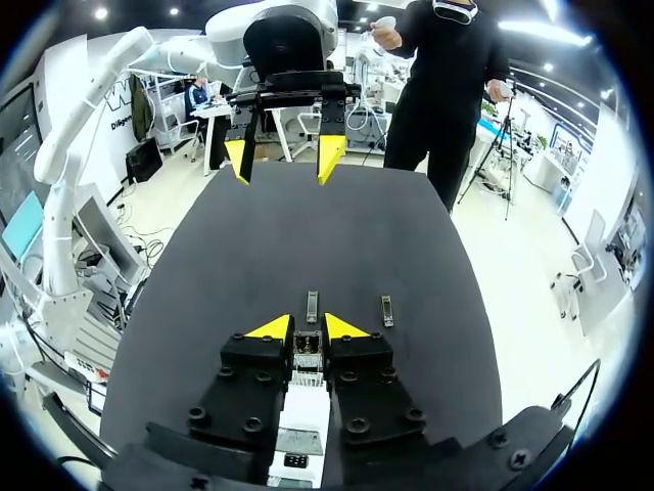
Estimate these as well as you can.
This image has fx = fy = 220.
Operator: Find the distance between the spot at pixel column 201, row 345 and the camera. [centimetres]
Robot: The camera is 27.3 cm from the spot at pixel column 201, row 345.
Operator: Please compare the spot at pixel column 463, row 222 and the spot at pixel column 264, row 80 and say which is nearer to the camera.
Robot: It's the spot at pixel column 264, row 80.
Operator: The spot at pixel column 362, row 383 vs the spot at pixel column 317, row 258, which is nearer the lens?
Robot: That's the spot at pixel column 362, row 383.
